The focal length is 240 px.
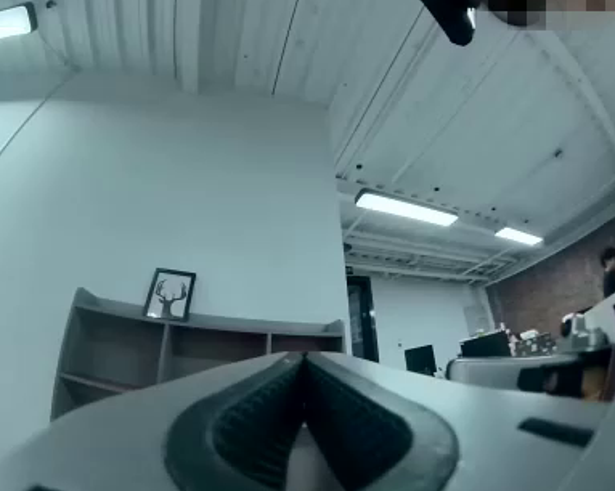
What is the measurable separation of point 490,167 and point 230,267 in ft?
9.04

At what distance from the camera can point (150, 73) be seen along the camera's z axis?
1305 millimetres

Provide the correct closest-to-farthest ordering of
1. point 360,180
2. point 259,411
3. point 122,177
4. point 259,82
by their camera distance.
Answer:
point 259,411 < point 122,177 < point 259,82 < point 360,180

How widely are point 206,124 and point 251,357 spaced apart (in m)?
1.23

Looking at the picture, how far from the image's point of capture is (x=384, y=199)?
1987 millimetres

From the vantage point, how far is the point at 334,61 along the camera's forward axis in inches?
53.82

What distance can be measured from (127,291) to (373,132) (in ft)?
6.54

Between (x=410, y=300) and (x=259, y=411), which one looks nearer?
(x=259, y=411)

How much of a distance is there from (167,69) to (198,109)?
0.54 m

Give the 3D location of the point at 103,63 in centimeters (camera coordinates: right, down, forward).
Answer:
(-150.1, -132.6, 115.8)

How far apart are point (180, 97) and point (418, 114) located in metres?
1.77

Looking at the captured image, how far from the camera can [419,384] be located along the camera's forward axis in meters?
0.08

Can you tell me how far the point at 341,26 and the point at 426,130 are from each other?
1118 mm

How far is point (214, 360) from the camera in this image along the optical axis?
74.6cm

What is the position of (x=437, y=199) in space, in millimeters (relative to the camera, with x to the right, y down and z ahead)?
(1557, -530, 2678)

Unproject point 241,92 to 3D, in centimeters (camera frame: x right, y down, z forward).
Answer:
(-46.0, -108.0, 147.9)

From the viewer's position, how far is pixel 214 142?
1185 millimetres

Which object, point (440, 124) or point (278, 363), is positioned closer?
point (278, 363)

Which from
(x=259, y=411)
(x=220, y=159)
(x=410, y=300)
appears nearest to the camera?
(x=259, y=411)

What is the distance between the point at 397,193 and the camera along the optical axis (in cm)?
257.0

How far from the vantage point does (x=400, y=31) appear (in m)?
1.16

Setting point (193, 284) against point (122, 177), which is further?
point (122, 177)

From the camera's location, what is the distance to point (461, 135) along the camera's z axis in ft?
6.09
